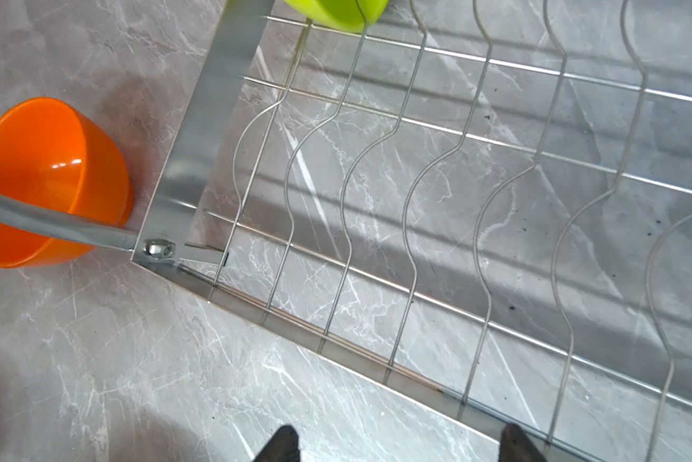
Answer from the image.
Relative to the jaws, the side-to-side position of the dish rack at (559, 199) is 0.095m to the right.
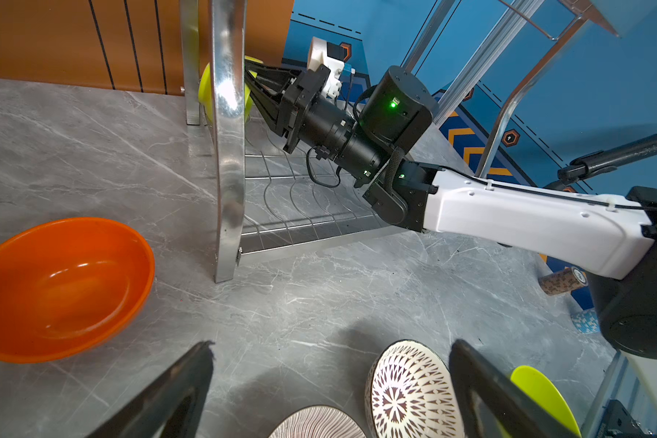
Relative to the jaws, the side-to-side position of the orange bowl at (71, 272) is 0.236m to the left.
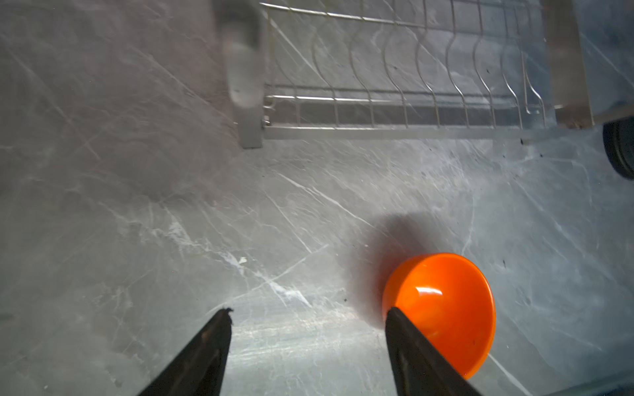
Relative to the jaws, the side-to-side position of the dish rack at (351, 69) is 0.049m to the right.
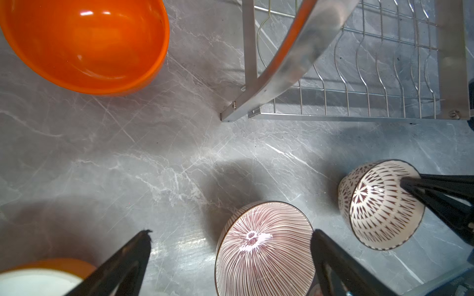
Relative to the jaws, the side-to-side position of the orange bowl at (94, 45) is 0.130m to the left.
